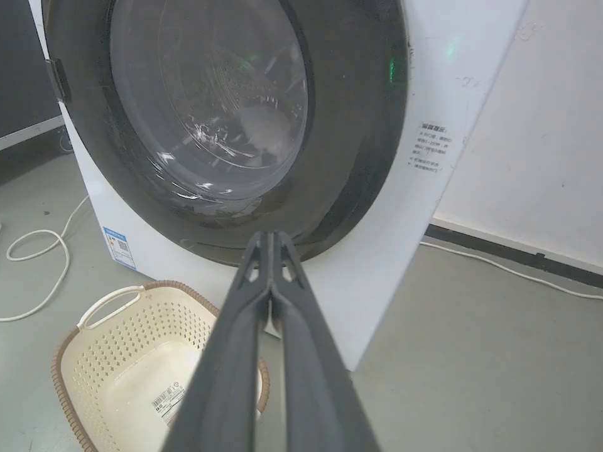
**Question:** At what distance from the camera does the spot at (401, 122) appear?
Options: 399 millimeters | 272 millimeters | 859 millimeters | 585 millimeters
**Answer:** 272 millimeters

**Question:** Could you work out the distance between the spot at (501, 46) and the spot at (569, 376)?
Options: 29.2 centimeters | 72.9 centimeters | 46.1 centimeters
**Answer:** 72.9 centimeters

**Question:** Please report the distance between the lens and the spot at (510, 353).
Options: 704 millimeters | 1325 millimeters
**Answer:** 704 millimeters

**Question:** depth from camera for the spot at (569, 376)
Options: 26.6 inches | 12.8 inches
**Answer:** 26.6 inches

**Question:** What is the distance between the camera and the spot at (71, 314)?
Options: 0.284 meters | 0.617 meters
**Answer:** 0.617 meters

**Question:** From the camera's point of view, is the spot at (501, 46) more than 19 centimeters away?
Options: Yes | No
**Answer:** Yes

